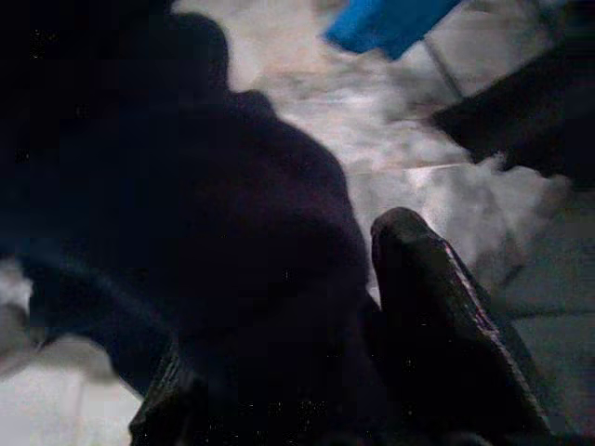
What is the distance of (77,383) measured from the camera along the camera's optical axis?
2.209 feet

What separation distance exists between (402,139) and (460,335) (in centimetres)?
106.4

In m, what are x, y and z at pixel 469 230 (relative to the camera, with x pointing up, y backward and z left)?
(-0.038, -1.075, -0.489)

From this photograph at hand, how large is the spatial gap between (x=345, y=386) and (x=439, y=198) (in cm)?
107.9

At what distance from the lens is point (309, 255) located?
65 millimetres

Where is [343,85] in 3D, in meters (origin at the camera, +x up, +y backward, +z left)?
(0.360, -1.027, -0.125)

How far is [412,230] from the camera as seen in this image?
75mm

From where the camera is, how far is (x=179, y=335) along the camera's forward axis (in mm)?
59

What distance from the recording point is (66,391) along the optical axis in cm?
66.2

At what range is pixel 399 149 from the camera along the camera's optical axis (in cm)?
105.1

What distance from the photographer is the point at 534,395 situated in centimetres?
5.4

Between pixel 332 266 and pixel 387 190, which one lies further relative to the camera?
pixel 387 190

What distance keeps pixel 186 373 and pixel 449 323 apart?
0.141 feet

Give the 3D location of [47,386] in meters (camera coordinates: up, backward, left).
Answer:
(-0.293, -0.652, 0.431)

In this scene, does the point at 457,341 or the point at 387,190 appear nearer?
the point at 457,341

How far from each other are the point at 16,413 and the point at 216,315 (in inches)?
31.17

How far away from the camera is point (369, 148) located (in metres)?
1.010

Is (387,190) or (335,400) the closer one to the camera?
(335,400)

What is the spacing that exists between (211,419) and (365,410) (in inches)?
0.93

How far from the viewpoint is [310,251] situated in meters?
0.065
